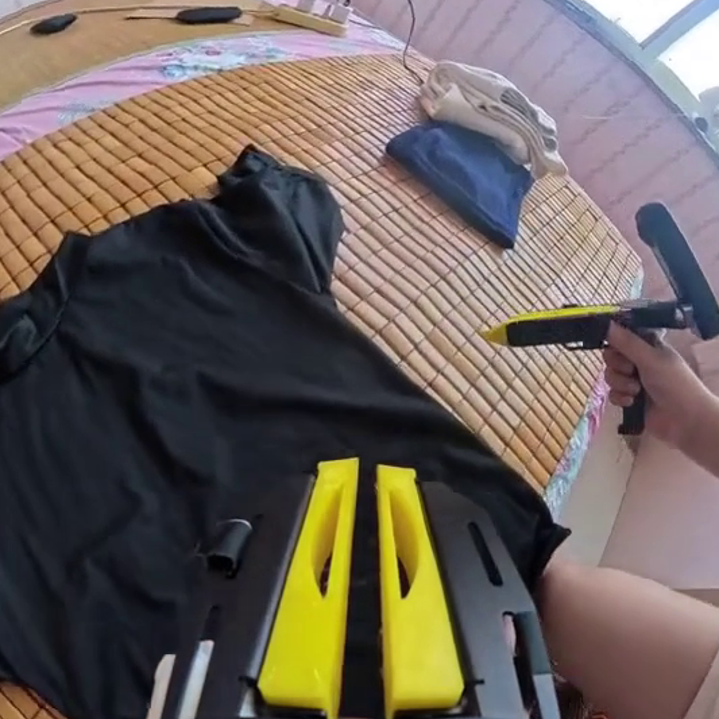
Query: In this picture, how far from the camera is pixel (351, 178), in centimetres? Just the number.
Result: 56.0
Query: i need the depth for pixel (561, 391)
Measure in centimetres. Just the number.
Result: 52.7
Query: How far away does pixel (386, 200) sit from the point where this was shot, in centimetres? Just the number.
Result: 56.4
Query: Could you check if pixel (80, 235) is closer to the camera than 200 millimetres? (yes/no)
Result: No
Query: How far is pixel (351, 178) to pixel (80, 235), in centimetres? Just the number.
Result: 37.3
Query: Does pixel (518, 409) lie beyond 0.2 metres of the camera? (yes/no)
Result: Yes
